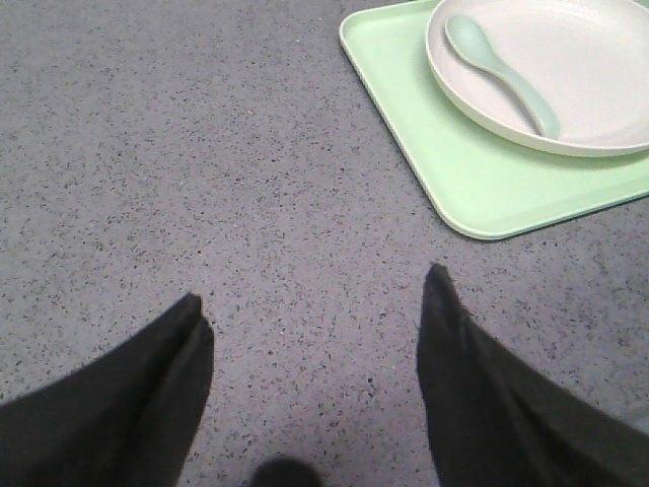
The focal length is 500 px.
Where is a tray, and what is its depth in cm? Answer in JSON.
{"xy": [477, 183], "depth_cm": 36.7}
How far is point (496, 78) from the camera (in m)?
0.424
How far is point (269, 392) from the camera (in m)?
0.278
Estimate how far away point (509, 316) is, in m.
0.309
